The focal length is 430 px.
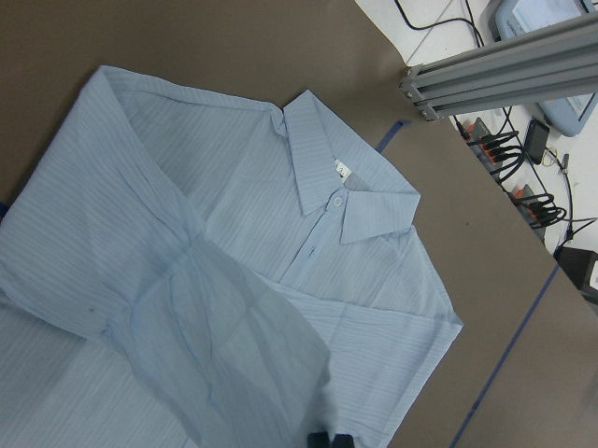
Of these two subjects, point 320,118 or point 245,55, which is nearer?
point 245,55

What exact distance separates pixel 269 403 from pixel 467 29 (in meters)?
0.717

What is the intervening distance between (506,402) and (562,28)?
1.891 ft

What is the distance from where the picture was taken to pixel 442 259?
23.86 inches

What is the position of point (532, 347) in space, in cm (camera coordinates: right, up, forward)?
(38.5, -20.1, 71.8)

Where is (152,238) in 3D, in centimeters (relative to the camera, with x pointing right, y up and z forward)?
(-14.1, -1.1, 41.8)

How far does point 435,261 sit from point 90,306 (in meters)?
0.432

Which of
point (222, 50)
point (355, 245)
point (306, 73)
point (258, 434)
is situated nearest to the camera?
point (258, 434)

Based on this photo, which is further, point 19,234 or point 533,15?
point 533,15

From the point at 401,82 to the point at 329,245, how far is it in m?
0.221

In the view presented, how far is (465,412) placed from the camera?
660 millimetres

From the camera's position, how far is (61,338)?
39.4 cm

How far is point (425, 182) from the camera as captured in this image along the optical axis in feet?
1.892

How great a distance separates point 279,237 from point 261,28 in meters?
0.222

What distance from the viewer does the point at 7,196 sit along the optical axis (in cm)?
36.6

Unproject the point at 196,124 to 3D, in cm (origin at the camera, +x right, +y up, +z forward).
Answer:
(-10.2, 10.1, 43.1)

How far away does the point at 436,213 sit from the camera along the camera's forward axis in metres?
0.592

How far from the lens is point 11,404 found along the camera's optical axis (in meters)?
0.380

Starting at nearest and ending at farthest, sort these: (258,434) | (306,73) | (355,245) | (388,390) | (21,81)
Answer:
(258,434) < (21,81) < (306,73) < (355,245) < (388,390)

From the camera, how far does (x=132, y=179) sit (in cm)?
40.8

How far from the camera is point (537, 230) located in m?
0.787

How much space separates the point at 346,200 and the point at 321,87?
132 millimetres

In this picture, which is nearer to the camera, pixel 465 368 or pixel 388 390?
pixel 388 390
